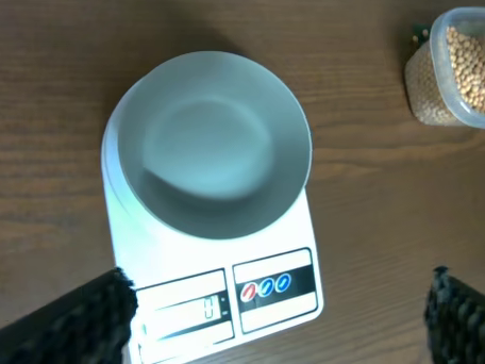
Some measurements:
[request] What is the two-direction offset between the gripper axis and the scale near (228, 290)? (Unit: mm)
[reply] 42 mm to the left, then 124 mm down
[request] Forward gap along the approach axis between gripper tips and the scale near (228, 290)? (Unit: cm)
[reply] around 12.7 cm
